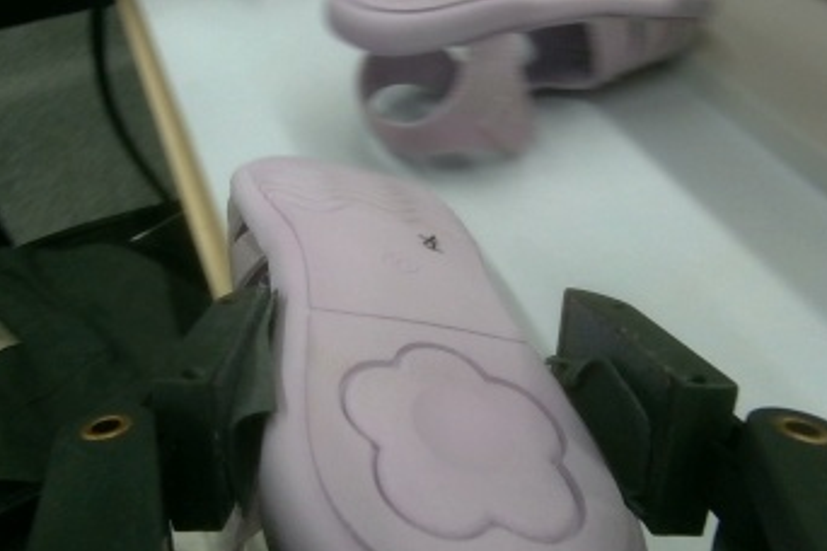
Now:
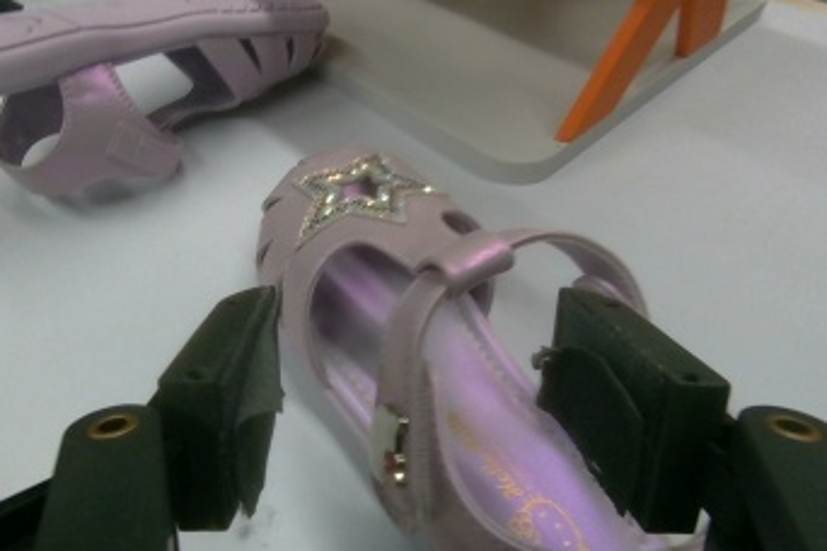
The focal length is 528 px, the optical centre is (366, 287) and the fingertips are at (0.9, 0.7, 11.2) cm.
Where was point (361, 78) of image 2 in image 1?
[724, 74]
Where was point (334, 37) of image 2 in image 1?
[706, 28]
